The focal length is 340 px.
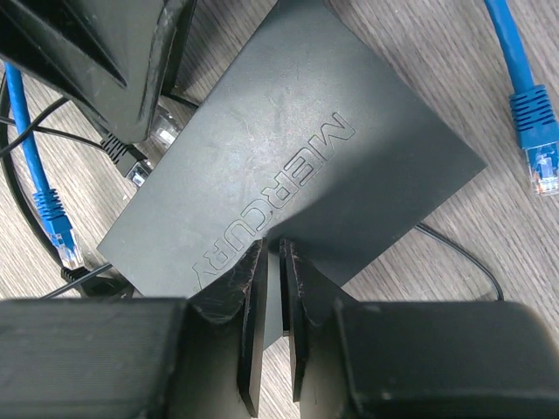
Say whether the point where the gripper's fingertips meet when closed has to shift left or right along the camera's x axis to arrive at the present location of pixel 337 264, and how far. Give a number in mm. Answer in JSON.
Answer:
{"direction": "right", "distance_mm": 27}

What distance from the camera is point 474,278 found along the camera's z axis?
16.2 cm

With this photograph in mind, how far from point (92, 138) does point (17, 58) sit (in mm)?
90

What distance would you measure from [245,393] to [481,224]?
129mm

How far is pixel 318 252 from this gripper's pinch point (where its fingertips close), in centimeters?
1.9

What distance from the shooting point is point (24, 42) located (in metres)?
0.111

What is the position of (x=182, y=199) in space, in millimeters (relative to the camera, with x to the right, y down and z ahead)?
(-46, -5, 160)

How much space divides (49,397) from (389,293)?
0.543ft

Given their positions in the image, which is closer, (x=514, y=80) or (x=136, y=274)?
(x=514, y=80)

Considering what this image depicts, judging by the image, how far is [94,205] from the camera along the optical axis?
20.7 centimetres

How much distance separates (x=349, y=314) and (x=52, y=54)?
5.28 inches

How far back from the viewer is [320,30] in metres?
0.129

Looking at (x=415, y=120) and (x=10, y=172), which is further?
(x=10, y=172)

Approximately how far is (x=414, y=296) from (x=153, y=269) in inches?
5.21

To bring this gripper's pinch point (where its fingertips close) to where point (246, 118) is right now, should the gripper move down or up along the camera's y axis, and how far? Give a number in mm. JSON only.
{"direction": "up", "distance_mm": 56}

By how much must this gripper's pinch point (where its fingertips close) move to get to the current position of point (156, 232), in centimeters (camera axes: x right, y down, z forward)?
(-5.8, -0.6, 1.8)

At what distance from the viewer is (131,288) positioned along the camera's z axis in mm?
212

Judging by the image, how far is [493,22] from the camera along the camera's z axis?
133mm

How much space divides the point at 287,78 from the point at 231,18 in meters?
0.054

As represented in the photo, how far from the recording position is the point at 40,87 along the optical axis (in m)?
0.197

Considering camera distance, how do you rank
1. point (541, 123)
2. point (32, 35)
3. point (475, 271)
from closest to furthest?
point (32, 35)
point (541, 123)
point (475, 271)

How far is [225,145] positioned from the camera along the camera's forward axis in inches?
5.84

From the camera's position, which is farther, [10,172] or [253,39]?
[10,172]

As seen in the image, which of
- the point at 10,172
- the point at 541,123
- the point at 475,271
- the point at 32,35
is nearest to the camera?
the point at 32,35

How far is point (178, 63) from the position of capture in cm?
16.3

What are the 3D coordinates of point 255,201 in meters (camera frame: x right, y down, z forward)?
(-0.011, -0.003, 0.151)

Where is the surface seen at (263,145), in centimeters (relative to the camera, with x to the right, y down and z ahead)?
(-0.7, -2.7, 14.5)
